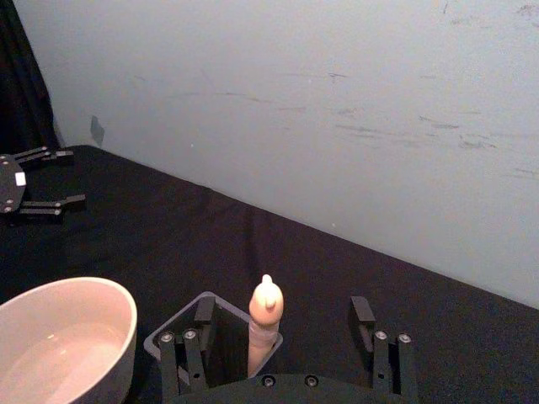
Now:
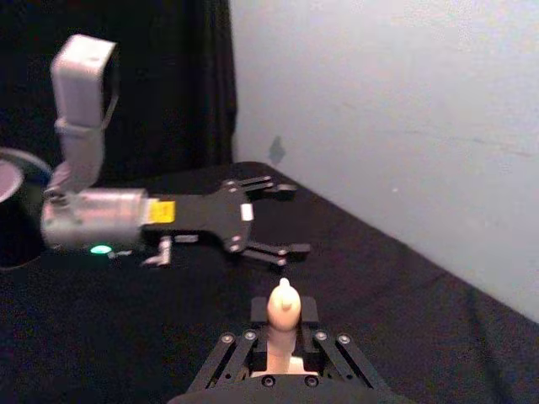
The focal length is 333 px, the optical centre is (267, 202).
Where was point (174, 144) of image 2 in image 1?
out of view
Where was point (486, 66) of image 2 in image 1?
[220, 34]
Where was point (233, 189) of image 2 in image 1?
[6, 162]
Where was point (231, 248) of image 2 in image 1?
[5, 210]
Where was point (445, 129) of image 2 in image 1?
[210, 87]
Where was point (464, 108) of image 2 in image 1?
[216, 69]
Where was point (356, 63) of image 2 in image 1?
[137, 38]
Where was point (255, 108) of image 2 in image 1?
[66, 90]
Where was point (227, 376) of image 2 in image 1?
on the gripper
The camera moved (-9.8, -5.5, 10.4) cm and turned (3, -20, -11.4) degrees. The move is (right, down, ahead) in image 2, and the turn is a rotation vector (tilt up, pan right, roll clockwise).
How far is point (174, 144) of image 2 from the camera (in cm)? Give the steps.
In image 1: out of view, so can't triangulate
Estimated depth: about 92.1 cm
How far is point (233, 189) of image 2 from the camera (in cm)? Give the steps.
In image 1: (6, 162)
Lens distortion: small
Corrected for the turn = (6, 162) rotated by (-3, 20, 11.4) degrees = (167, 153)
Parallax in x = 167 - 233 = -66 px
Pixels from centre = 167 - 267 = -100 px
Depth = (focal length * move right - pixels from centre * move ahead) / parallax = (333 * (-9.8) - (-100) * 10.4) / (-66) = (-3263.4 - (-1040)) / (-66) = -2223.4 / (-66) = 33.7 cm
